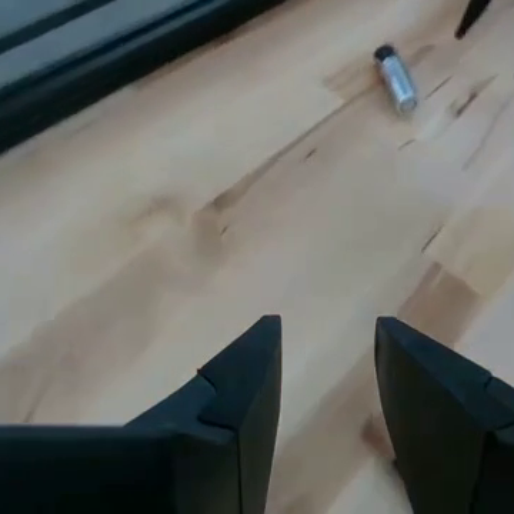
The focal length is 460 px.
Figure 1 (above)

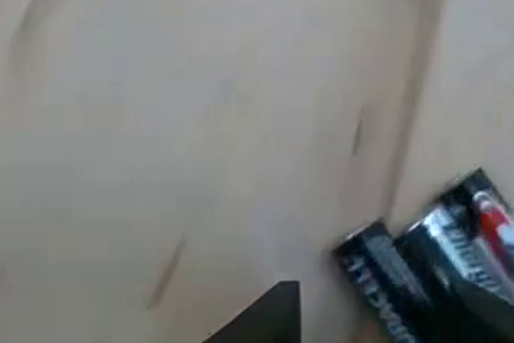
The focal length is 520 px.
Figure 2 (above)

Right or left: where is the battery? right
